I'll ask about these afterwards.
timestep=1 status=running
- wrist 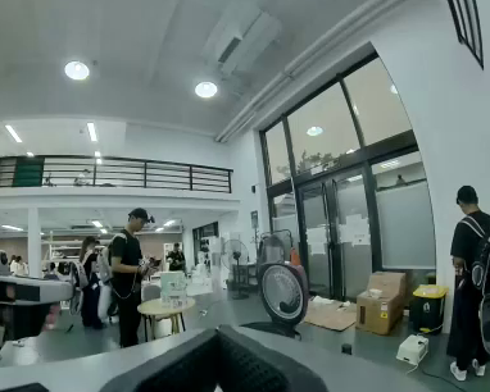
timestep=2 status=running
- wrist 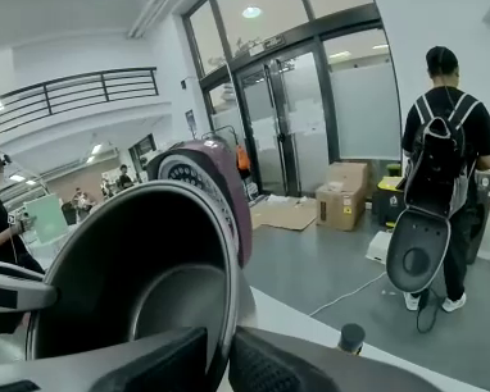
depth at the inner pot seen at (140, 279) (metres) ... 0.18
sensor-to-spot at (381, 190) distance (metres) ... 2.06
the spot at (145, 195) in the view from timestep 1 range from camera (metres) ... 4.21
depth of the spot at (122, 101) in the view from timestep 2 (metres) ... 3.59
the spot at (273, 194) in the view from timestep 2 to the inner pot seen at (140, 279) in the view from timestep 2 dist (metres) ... 3.71
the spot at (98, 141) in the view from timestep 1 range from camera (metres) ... 4.53
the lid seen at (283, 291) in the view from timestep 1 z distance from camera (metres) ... 0.75
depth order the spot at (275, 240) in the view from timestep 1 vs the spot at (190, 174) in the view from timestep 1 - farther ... spot at (190, 174) in the view from timestep 1
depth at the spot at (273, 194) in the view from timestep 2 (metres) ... 3.83
